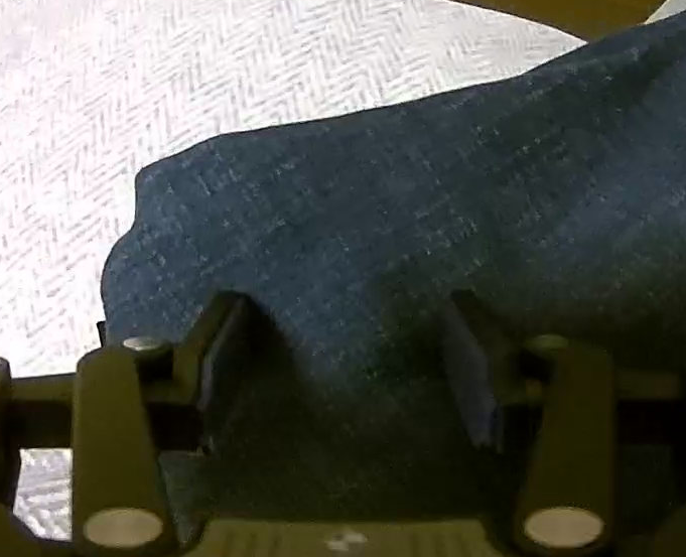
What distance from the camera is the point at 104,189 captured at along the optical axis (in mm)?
293

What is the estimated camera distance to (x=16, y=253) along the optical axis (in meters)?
0.288

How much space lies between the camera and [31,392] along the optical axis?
10.1cm

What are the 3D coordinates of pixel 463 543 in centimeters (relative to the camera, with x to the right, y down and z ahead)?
(1.1, 2.5, 6.6)

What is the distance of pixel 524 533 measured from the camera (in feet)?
0.221

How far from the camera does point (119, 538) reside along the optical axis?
2.64 inches

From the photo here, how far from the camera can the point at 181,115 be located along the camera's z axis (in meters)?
0.303

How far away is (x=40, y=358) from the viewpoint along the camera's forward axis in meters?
0.264

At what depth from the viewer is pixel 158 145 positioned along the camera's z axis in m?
0.298

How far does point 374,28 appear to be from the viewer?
0.307m

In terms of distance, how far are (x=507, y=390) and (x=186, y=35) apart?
0.270 m

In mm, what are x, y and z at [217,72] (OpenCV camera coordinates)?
(-55, -88, 310)

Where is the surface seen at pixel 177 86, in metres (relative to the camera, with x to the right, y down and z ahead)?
(-0.072, -0.082, 0.310)

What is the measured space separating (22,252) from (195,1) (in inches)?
5.64
